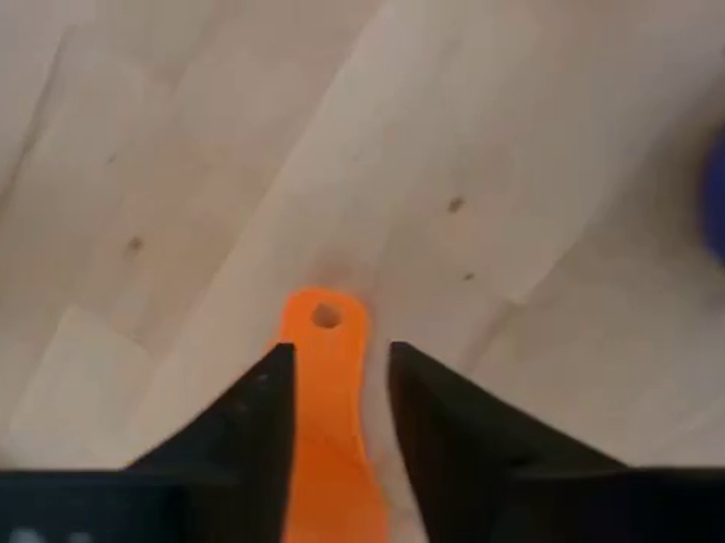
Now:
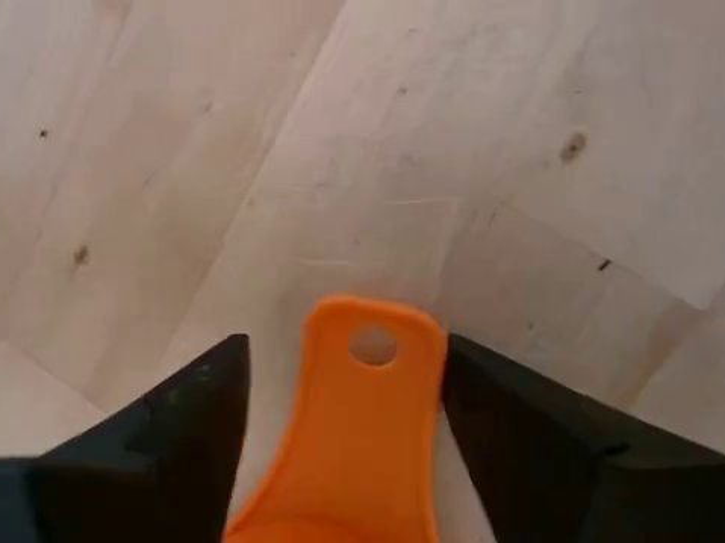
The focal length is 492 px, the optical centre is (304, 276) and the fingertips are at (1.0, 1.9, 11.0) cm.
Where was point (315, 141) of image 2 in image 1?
[301, 183]
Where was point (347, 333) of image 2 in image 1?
[310, 309]
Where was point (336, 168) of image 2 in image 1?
[313, 202]
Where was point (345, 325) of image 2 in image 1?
[310, 305]
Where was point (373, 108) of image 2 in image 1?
[338, 168]
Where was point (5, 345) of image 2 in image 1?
[75, 306]
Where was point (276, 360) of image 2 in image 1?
[264, 320]
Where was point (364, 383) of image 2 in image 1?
[319, 340]
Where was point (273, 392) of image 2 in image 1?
[259, 341]
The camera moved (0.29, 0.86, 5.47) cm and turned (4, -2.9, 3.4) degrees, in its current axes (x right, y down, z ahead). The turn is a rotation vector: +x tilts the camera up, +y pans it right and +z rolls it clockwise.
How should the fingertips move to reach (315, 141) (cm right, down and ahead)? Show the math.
Same point in image 1: (301, 183)
Lens distortion: small
Corrected for the turn = (301, 183) rotated by (-4, 2.9, -3.4) degrees = (321, 218)
Shift in y = 218 - 141 = 77 px
Pixels from centre = 218 - 276 = -58 px
Depth = (focal length × move down - pixels from centre × move ahead) / shift = (492 × 0.86 - (-58) × 5.47) / 77 = (423.12 - (-317.26)) / 77 = 740.38 / 77 = 9.6 cm
Right of the camera = (x - centre x) × depth / focal length = (315 - 304) × 9.6 / 492 = 0.2 cm
Down from the camera = (y - centre y) × depth / focal length = (141 - 276) × 9.6 / 492 = -2.6 cm
From the fingertips = (right, down, depth) - fingertips = (0.2, -2.6, 9.6) - (1.0, 1.9, 11.0) = (-0.8, -4.5, -1.4) cm
Is that point where the fingertips would close? no
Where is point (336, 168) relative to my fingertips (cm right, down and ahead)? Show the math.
Same point in image 1: (313, 202)
Lens distortion: small
Corrected for the turn = (313, 202) rotated by (-4, 2.9, -3.4) degrees = (334, 236)
Shift in y = 236 - 168 = 68 px
Pixels from centre = 236 - 276 = -40 px
Depth = (focal length × move down - pixels from centre × move ahead) / shift = (492 × 0.86 - (-40) × 5.47) / 68 = (423.12 - (-218.8)) / 68 = 641.92 / 68 = 9.4 cm
Right of the camera = (x - centre x) × depth / focal length = (336 - 304) × 9.4 / 492 = 0.6 cm
Down from the camera = (y - centre y) × depth / focal length = (168 - 276) × 9.4 / 492 = -2.1 cm
From the fingertips = (right, down, depth) - fingertips = (0.6, -2.1, 9.4) - (1.0, 1.9, 11.0) = (-0.4, -4.0, -1.6) cm
Is that point where the fingertips would close? no
